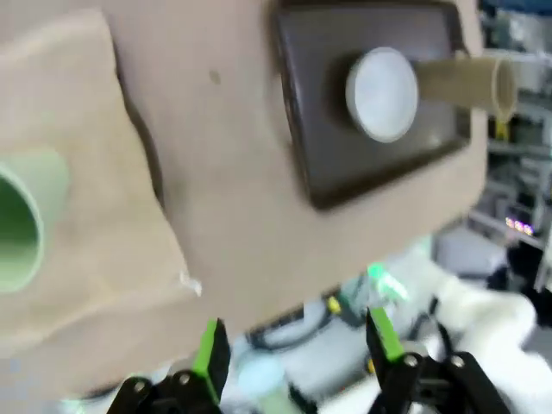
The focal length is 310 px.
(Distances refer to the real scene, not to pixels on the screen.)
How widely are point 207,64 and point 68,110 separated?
16.5 cm

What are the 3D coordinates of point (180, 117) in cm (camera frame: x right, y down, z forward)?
(-10.3, -11.0, 33.7)

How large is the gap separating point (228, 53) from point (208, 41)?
0.030 meters

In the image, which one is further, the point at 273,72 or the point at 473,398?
the point at 273,72

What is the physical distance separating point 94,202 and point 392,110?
0.416 m

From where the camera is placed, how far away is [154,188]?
34.1cm

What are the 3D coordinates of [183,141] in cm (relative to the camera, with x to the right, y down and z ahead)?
(-10.2, -8.3, 34.8)

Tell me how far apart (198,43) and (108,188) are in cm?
19.2

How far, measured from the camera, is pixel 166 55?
11.92 inches

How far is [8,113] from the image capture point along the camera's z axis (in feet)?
0.735

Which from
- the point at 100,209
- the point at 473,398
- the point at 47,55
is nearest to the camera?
the point at 473,398

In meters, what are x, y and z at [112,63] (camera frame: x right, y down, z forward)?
(-0.164, -0.156, 0.270)

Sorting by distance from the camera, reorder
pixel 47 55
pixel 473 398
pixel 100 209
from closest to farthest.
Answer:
pixel 473 398, pixel 47 55, pixel 100 209

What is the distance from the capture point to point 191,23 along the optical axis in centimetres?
30.2

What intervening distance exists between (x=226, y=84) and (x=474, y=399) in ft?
1.218

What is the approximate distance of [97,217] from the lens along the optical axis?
1.025 ft

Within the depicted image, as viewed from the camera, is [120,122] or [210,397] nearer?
[210,397]

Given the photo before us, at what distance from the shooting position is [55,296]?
1.005 ft

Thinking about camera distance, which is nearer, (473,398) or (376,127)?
(473,398)

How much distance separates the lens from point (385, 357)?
100 millimetres

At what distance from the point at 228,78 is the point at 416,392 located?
0.360 meters

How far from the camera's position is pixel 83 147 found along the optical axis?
28.0 cm

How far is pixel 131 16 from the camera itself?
26.5cm
